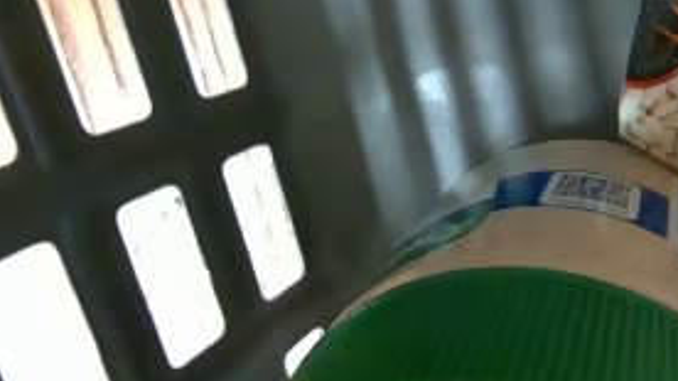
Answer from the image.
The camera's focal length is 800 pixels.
The scene depth at the spot at (357, 330) is 3.4 in.
From the spot at (13, 306) to the spot at (396, 6) it is 3.1 in.
Of the spot at (396, 6) and the spot at (590, 281), the one farther from the camera is the spot at (396, 6).
The picture puts the spot at (428, 374) at a depth of 2.8 in.
The spot at (369, 222) has a depth from the camera of 6.2 in.
The distance between the camera and the spot at (595, 310) comes out to 3.1 in.
Measured point to point, the spot at (357, 330) and the spot at (428, 374) are 0.6 in apart.
